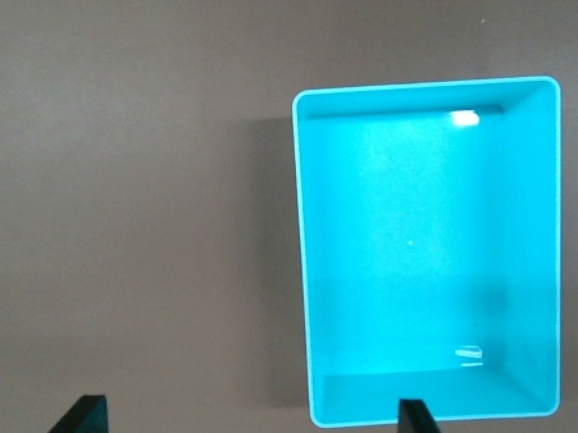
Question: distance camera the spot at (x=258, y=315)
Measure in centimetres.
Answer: About 56.3 cm

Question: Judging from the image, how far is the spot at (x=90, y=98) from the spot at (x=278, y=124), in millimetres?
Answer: About 209 mm

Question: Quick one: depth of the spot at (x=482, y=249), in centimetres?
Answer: About 54.6 cm

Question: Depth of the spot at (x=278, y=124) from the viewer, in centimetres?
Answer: About 54.4 cm

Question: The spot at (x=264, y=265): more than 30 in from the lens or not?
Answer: No

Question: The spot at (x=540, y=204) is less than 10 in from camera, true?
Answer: No

